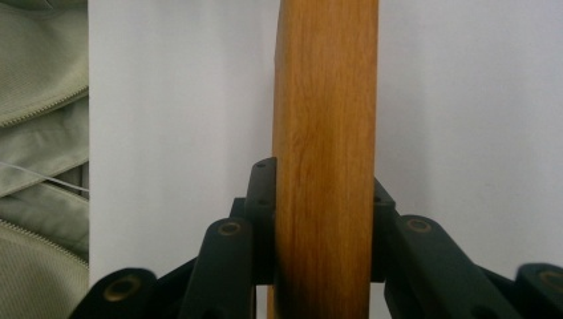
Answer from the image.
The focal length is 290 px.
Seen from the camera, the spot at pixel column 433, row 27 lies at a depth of 7.1 inches.
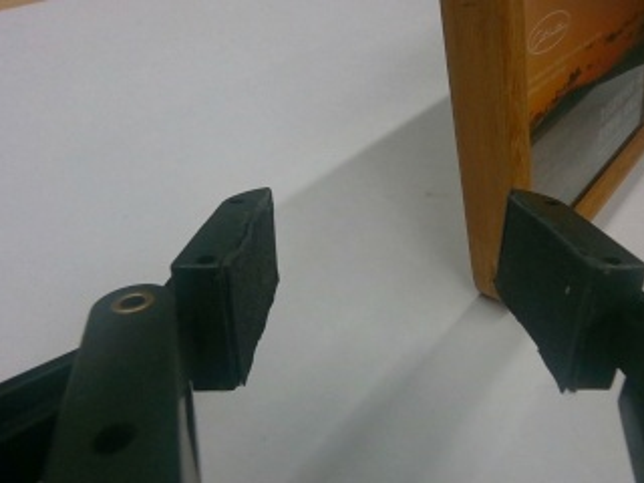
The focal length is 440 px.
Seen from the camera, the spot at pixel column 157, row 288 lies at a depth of 3.2 inches.
